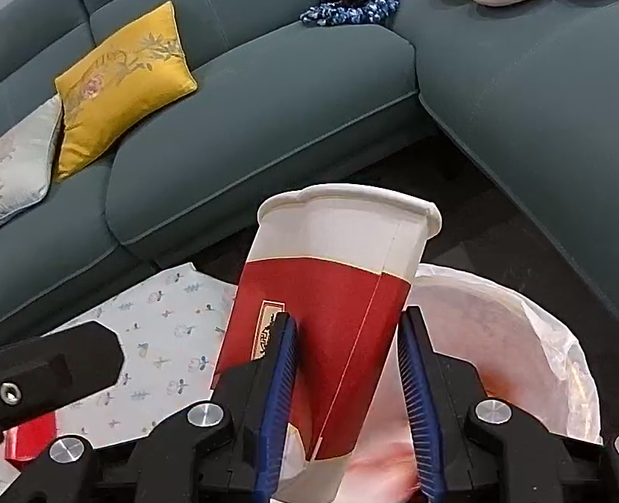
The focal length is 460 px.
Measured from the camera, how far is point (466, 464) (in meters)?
0.071

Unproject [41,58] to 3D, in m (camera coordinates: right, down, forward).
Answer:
(-0.877, -0.590, 1.219)

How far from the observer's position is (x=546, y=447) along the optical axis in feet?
0.223

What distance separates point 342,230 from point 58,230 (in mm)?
969

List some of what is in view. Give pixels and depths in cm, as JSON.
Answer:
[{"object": "paper cup", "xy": [338, 301], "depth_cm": 11.2}]

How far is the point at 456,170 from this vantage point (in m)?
1.106

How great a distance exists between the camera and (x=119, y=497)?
68mm

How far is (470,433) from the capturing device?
76 millimetres

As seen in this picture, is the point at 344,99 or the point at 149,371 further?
the point at 344,99

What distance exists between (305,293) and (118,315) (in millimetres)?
460

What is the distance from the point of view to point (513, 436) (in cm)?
7.1

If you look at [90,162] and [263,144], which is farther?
[90,162]

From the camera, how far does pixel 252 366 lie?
0.328 feet

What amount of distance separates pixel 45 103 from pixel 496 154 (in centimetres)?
124.1

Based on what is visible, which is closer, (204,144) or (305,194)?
(305,194)

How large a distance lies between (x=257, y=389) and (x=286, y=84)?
855 millimetres

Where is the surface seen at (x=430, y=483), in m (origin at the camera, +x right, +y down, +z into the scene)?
(0.020, 0.040, 0.071)

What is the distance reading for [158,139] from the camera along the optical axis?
3.024 feet
